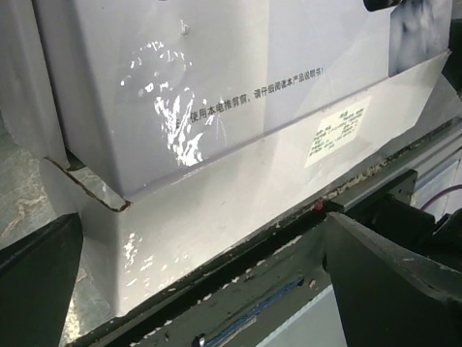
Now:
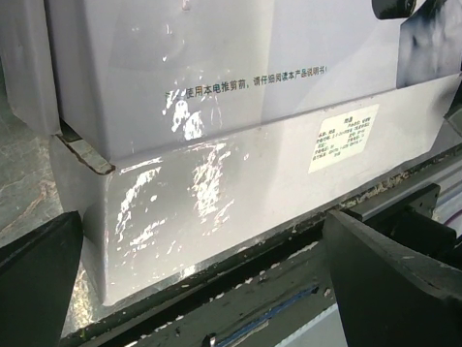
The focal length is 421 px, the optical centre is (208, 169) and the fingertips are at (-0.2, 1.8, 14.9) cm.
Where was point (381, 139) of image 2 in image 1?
[371, 125]
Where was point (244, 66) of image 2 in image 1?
[244, 81]
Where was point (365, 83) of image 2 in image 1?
[359, 77]
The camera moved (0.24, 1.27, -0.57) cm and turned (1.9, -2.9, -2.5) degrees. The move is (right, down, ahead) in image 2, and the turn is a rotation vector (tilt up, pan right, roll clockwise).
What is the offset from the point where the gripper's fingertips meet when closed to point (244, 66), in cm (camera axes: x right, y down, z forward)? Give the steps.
In image 1: (244, 81)
Lens distortion: small
With the camera's turn undone = (244, 81) rotated by (-1.9, 2.9, 2.5) degrees = (269, 97)
Disparity in y = 97 - 66 = 31 px
Pixels from centre = 97 - 169 = -72 px
Depth = (focal length * move down - pixels from centre * move ahead) / disparity = (421 * 1.27 - (-72) * (-0.57)) / 31 = (534.67 - 41.04) / 31 = 493.63 / 31 = 15.9 cm
Right of the camera = (x - centre x) * depth / focal length = (244 - 208) * 15.9 / 421 = 1.4 cm
Down from the camera = (y - centre y) * depth / focal length = (66 - 169) * 15.9 / 421 = -3.9 cm
Offset = (right, down, depth) - fingertips = (1.4, -3.9, 15.9) - (-0.2, 1.8, 14.9) = (1.6, -5.7, 1.0) cm
Between the fingers? no
